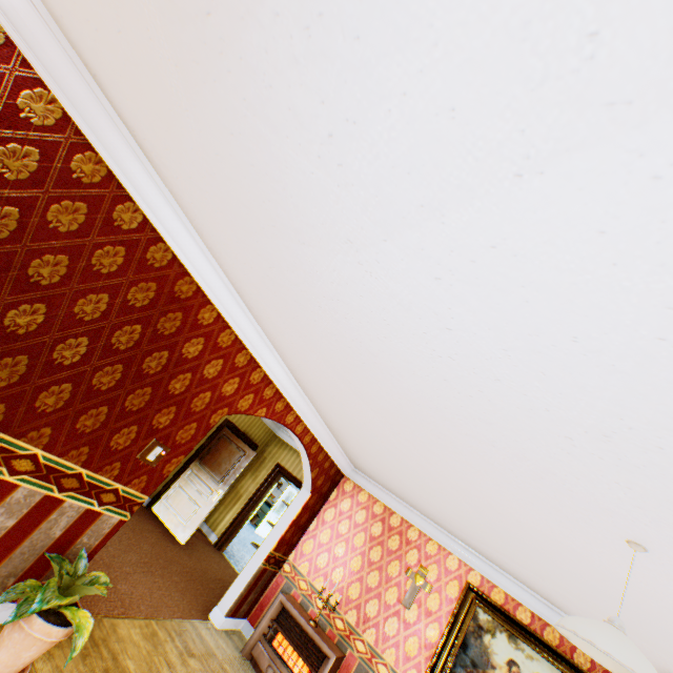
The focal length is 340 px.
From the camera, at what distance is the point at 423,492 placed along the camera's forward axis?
4598 millimetres

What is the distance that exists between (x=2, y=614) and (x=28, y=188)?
10.9ft

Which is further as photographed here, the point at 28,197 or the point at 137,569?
the point at 137,569

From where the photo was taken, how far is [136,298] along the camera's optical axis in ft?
8.95

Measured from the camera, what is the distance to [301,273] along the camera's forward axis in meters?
2.20

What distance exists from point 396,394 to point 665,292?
1879 mm

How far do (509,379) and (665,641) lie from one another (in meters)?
3.52

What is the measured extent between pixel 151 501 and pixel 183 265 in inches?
263

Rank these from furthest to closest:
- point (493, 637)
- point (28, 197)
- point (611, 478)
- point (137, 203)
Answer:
point (493, 637) → point (137, 203) → point (28, 197) → point (611, 478)

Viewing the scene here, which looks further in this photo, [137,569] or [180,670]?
[137,569]

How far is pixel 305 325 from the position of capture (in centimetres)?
281

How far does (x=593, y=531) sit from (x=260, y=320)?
125 inches

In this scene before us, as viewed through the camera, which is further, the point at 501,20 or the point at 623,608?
the point at 623,608

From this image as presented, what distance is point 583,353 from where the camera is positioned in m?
1.27

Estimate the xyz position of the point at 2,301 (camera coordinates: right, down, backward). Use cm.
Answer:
(-211, -22, -213)

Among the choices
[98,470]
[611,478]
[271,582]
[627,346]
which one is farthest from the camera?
[271,582]

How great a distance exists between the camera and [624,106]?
73 cm

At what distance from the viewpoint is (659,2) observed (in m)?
0.61

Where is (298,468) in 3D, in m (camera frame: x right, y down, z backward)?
(-1.04, 3.58, -9.12)

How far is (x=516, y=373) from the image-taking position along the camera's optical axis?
1.59m

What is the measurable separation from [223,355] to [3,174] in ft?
6.94

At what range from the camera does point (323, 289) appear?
2.16 metres

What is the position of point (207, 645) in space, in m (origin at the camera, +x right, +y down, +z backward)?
(-1.75, 4.19, -4.57)
